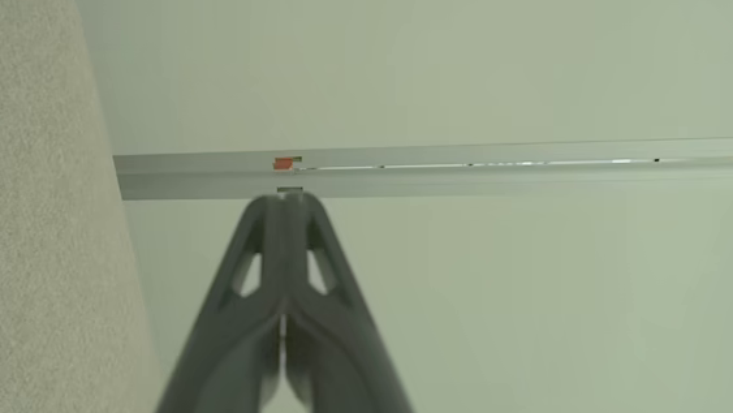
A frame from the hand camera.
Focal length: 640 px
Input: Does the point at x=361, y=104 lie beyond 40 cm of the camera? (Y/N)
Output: Y
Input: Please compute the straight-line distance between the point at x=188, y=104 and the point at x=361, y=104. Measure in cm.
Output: around 20.9 cm
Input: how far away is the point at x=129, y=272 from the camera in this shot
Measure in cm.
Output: around 48.6 cm
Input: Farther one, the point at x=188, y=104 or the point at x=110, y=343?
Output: the point at x=188, y=104
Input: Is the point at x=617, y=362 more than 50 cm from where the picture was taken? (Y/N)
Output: Y
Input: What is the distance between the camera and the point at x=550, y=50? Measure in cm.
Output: around 74.1 cm
